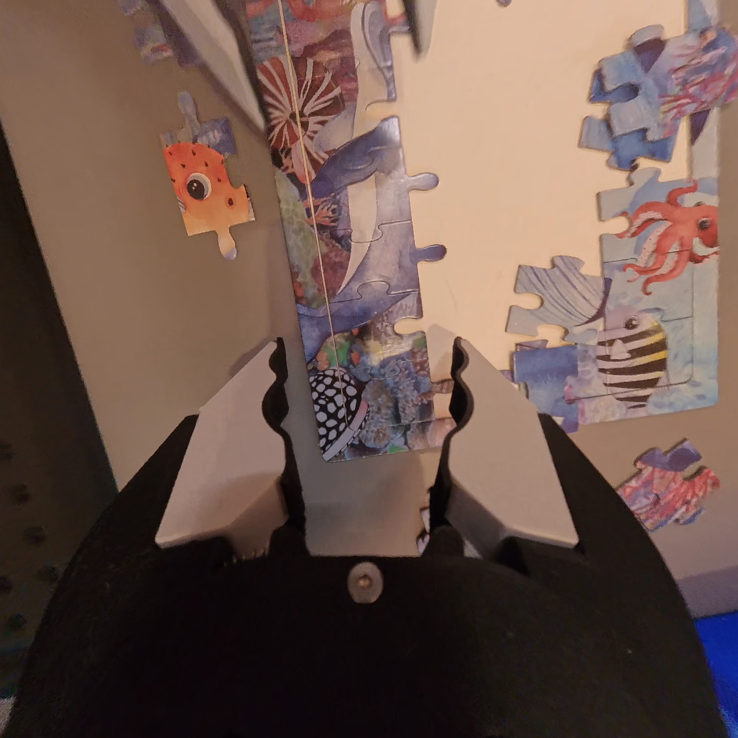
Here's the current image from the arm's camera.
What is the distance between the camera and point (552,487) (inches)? 2.7
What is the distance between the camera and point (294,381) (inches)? 6.4
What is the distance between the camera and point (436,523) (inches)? 6.8
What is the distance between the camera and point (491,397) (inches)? 3.8
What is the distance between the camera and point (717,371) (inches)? 6.6
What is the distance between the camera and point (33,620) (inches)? 6.1
